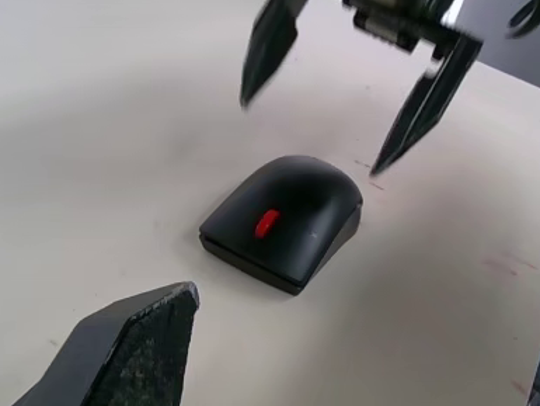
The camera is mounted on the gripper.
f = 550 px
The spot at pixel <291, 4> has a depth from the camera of 299 mm.
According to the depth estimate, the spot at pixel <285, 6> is 299 mm from the camera.
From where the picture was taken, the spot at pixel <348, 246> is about 302 mm away.
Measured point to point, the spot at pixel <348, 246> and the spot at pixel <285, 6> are 131 mm apart.
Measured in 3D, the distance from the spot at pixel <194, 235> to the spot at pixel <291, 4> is 130 mm.
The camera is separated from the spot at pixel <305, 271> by 255 mm.
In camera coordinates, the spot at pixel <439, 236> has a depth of 334 mm.
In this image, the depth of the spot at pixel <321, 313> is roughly 250 mm.
